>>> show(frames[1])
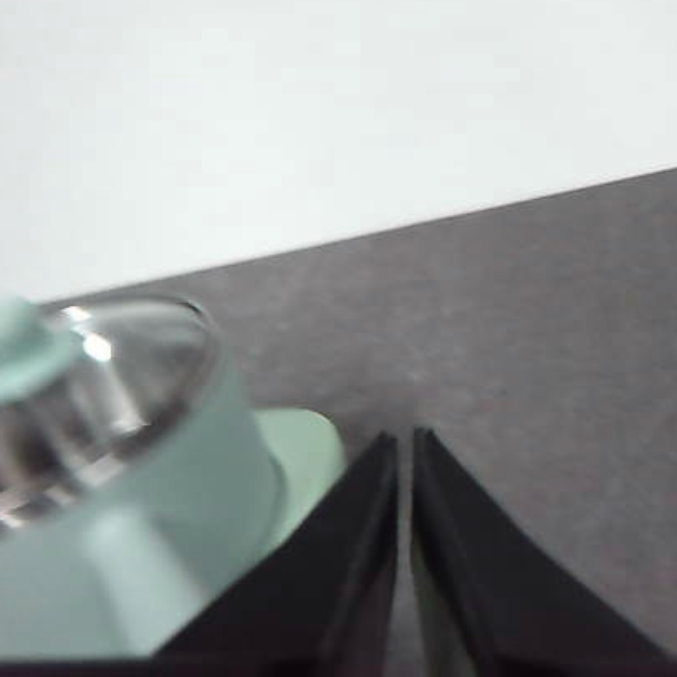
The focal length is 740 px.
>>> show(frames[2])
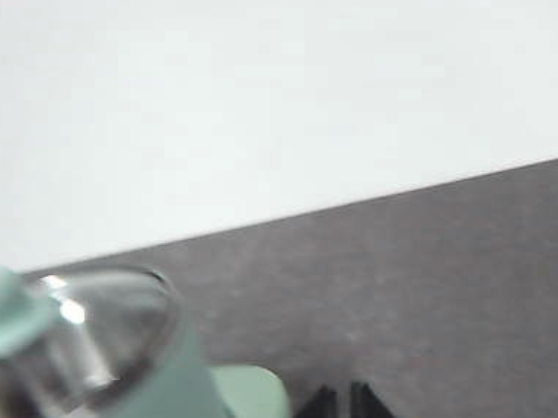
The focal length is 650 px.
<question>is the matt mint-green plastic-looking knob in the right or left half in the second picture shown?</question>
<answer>left</answer>
